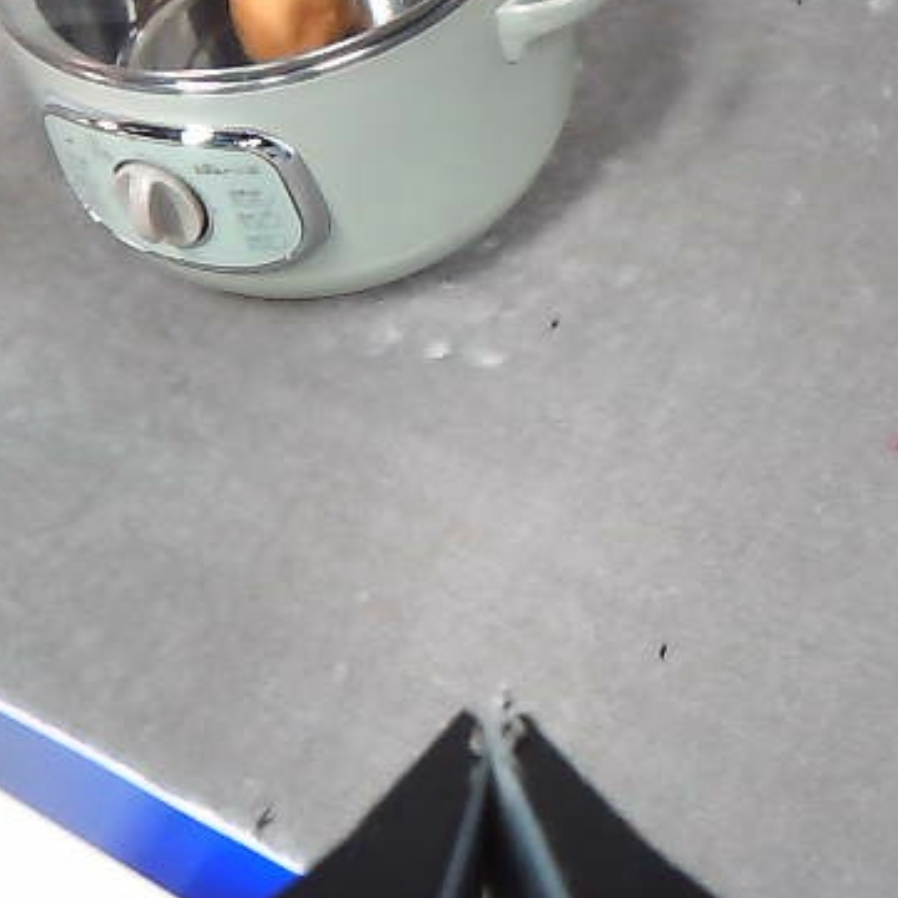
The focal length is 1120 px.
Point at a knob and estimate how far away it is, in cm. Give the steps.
Pixel: (160, 200)
Edges: (141, 163), (184, 247)
Span in pixels = sqrt((184 - 141)**2 + (247 - 163)**2) = 94 px
True span ~ 3.7 cm
Distance from the camera = focal length * true span / span in pixels = 1120 * 3.7 / 94 = 44.1 cm
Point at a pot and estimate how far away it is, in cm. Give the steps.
Pixel: (337, 167)
Edges: (41, 110), (568, 110)
Span in pixels = 568 - 41 = 527 px
True span ~ 22.3 cm
Distance from the camera = focal length * true span / span in pixels = 1120 * 22.3 / 527 = 47.4 cm
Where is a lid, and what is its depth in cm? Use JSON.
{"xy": [120, 6], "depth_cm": 51.4}
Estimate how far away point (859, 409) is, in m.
0.467
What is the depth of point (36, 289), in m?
0.547
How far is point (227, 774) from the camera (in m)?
0.421
